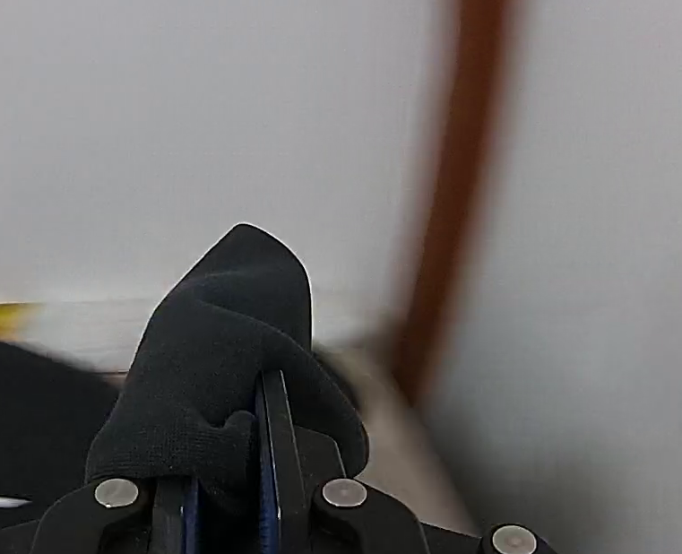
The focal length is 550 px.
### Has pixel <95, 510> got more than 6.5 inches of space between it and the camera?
no

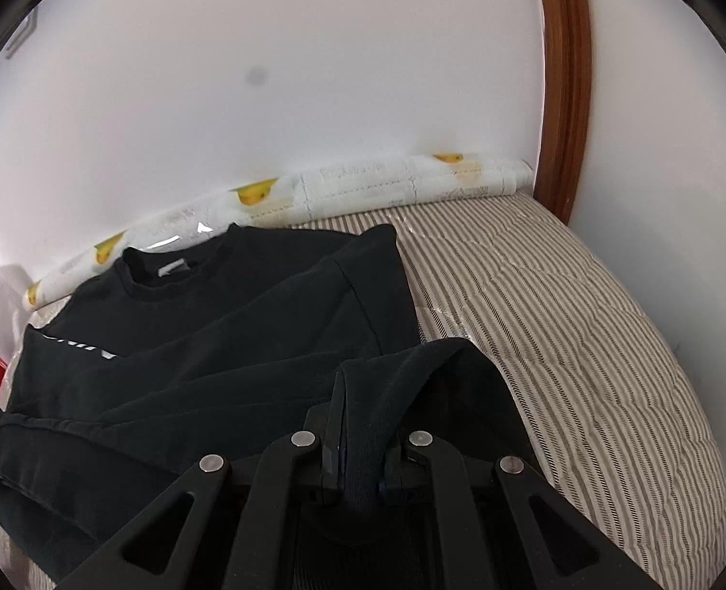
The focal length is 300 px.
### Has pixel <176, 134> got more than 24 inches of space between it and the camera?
no

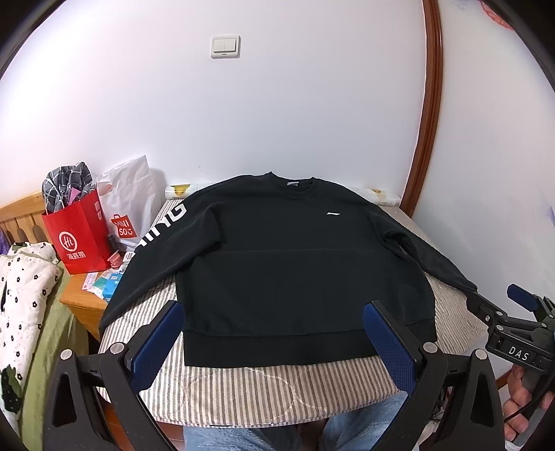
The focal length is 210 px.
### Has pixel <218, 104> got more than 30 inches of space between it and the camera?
no

